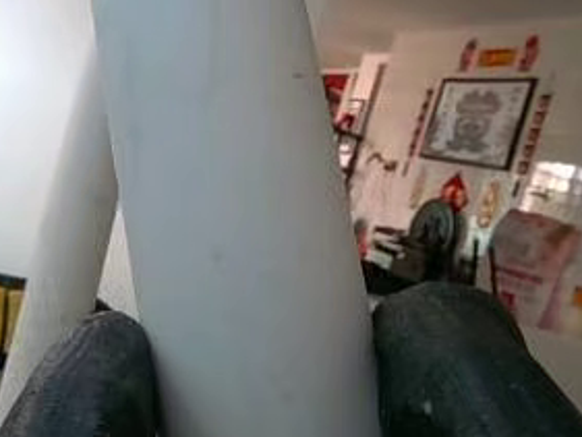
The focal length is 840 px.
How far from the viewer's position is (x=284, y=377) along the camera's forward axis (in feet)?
0.283

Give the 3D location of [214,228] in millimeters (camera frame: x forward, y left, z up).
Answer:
(89, 8, -1)

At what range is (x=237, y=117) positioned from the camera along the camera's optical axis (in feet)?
0.299

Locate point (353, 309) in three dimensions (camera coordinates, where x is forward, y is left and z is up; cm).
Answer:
(9.3, -0.7, -1.0)

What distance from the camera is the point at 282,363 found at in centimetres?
8.7

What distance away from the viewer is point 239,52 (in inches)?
3.63

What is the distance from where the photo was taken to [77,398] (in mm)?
73

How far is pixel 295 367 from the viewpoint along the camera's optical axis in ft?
0.285

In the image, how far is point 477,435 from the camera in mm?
68

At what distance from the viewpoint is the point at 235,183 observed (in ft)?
0.296

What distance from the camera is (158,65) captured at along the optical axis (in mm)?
90

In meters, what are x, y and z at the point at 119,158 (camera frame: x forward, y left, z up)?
(0.093, 0.019, 0.007)
